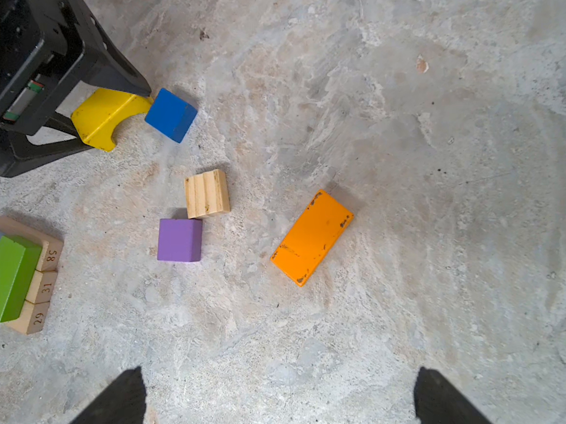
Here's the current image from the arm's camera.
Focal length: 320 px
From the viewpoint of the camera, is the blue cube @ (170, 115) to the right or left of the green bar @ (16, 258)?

right

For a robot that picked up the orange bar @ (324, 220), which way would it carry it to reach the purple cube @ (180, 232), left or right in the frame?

left

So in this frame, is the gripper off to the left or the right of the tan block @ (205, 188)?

right

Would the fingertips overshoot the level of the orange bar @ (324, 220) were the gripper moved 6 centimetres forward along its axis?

No

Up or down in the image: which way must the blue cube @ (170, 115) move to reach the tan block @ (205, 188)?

down

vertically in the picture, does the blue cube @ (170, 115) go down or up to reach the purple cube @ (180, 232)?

down

